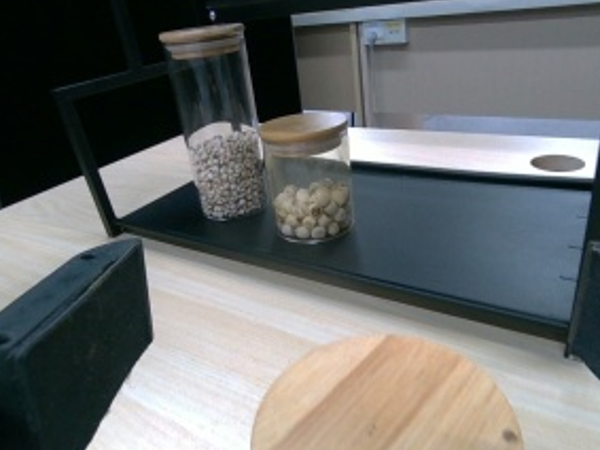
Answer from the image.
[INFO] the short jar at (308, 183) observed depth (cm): 35.4
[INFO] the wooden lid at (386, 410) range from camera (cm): 15.3
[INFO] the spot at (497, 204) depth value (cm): 39.5
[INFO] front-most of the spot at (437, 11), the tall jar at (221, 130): tall jar at (221, 130)
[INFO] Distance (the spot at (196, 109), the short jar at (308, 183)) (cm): 12.4
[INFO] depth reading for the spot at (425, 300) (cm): 29.0
